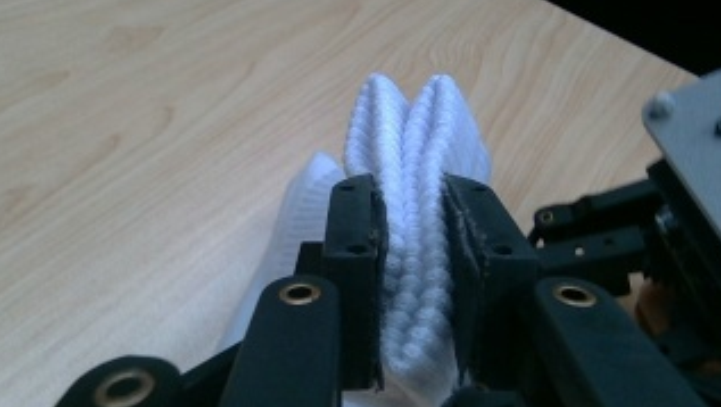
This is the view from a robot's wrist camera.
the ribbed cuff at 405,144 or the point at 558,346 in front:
The point at 558,346.
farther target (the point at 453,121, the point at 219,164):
The point at 219,164.
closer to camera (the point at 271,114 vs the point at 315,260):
The point at 315,260.
